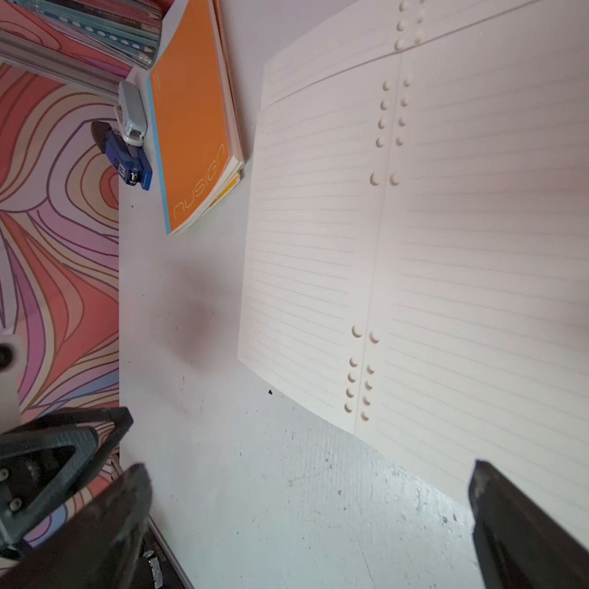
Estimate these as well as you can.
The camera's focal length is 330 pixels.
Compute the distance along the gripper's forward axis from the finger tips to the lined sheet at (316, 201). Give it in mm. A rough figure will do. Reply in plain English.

Approximately 182 millimetres.

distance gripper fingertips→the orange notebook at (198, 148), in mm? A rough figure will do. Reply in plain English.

About 339 millimetres straight-line.

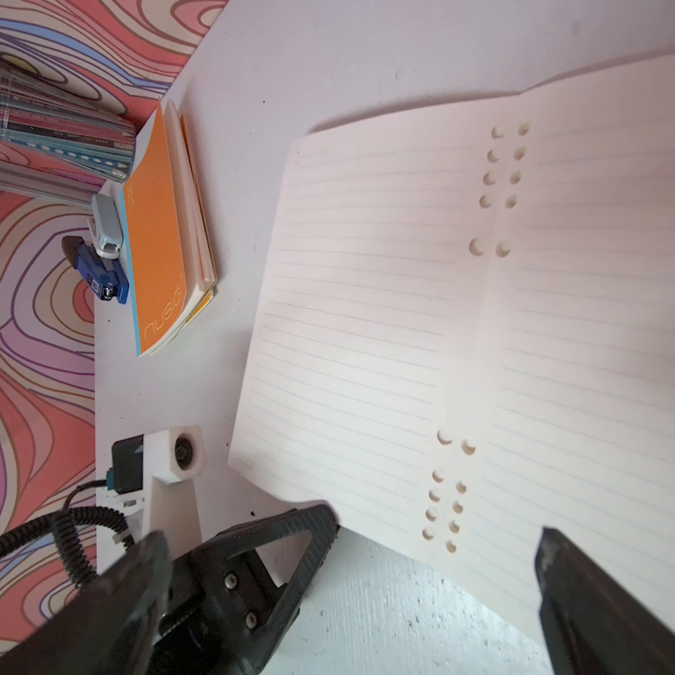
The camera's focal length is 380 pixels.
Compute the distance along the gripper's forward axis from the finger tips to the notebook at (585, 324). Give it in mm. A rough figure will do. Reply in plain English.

Approximately 73 millimetres.

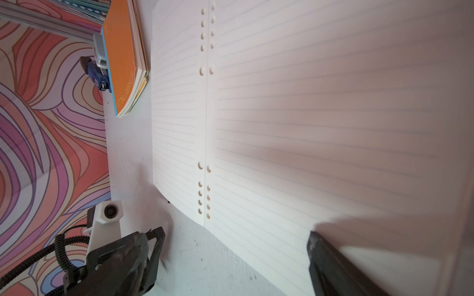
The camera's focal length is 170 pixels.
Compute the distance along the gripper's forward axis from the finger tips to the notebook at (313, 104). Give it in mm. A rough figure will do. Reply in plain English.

Approximately 32 millimetres.

